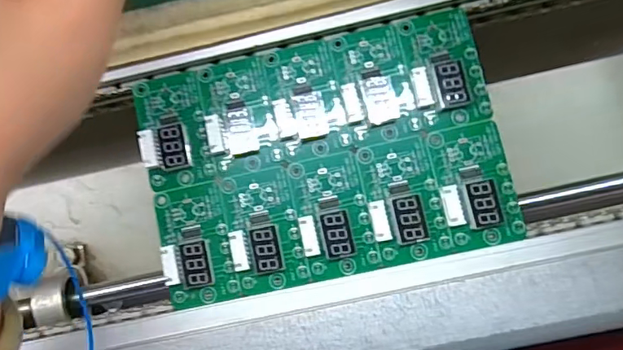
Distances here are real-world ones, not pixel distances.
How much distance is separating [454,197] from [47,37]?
198mm

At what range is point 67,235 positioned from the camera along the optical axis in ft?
1.143

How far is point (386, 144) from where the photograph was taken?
26.1 cm

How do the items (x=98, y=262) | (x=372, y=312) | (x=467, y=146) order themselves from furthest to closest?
(x=98, y=262) > (x=467, y=146) > (x=372, y=312)

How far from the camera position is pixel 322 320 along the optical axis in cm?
23.7

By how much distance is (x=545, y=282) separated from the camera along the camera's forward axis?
0.798 feet

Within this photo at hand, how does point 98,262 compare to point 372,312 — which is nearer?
point 372,312

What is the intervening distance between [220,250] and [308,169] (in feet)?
0.205

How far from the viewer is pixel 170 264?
24.2cm

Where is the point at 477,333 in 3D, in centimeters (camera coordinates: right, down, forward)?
(7.7, 7.5, 23.9)

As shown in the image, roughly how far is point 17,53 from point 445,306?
20.6cm

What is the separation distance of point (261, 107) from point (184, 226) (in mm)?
76

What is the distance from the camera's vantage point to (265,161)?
0.257 meters

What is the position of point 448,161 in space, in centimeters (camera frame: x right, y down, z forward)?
(6.9, -0.7, 26.1)

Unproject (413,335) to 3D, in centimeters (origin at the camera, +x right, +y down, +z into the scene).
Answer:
(4.8, 7.7, 23.7)

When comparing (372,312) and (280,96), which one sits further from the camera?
(280,96)

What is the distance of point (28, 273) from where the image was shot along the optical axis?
0.159m

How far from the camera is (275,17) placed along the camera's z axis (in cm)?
25.6

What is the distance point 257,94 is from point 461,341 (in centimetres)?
15.9

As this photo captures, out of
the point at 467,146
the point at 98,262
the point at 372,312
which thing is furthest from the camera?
the point at 98,262

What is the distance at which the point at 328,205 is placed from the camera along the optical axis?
255mm

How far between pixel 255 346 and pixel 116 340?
71mm

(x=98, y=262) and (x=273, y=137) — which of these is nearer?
(x=273, y=137)
